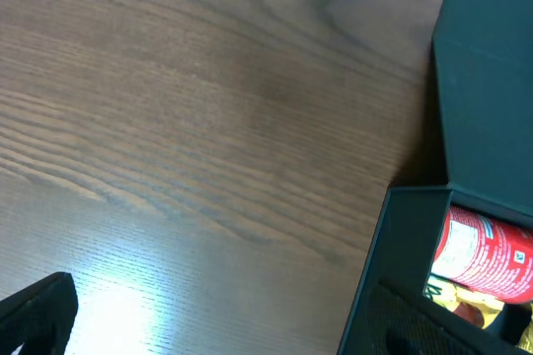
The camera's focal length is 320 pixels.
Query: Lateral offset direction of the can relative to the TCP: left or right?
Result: right
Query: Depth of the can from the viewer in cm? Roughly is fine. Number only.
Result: 25
